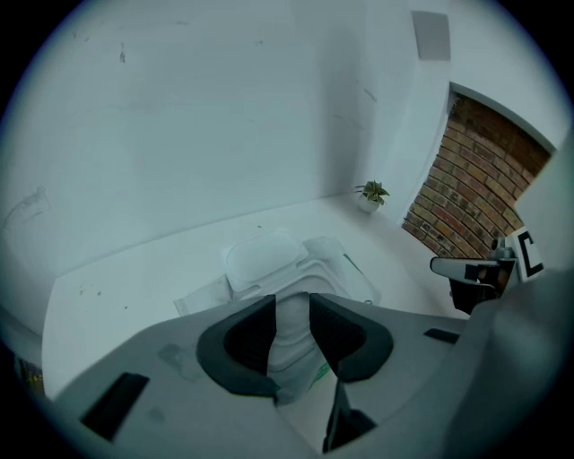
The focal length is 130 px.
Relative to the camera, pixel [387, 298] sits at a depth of 15.5 centimeters.
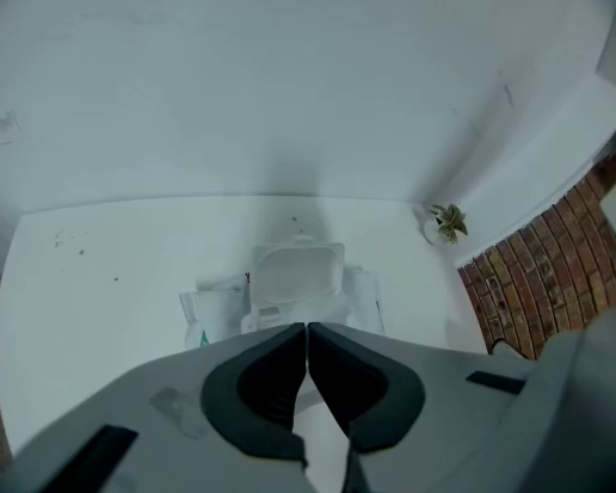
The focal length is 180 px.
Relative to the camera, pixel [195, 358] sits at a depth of 6.4 centimeters.
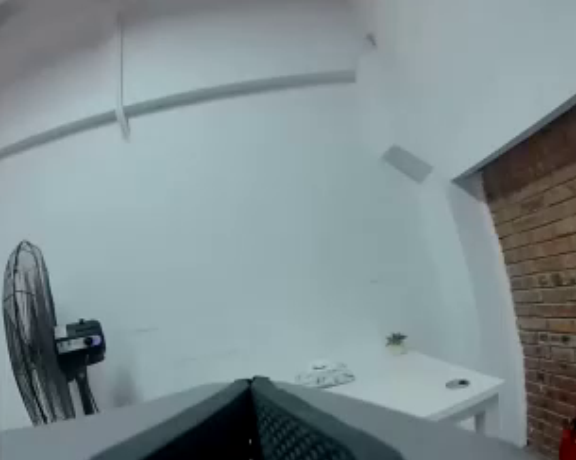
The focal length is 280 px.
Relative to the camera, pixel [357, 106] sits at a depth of 138.7 centimeters.
